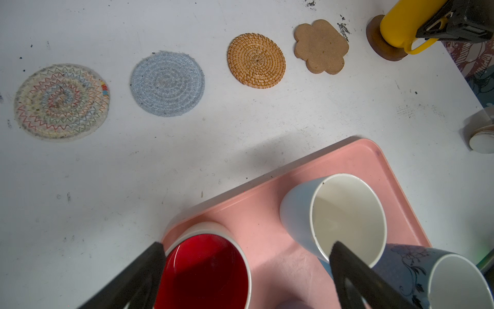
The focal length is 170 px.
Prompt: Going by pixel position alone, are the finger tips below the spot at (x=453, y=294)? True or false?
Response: False

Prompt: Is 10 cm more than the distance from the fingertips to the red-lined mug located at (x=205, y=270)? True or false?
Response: False

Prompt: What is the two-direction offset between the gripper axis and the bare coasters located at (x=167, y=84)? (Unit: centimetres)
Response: 12.0 cm to the left / 5.4 cm up

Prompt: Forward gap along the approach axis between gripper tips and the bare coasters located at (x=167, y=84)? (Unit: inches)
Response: 8.6 in

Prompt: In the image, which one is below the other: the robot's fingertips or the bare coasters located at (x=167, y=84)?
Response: The robot's fingertips

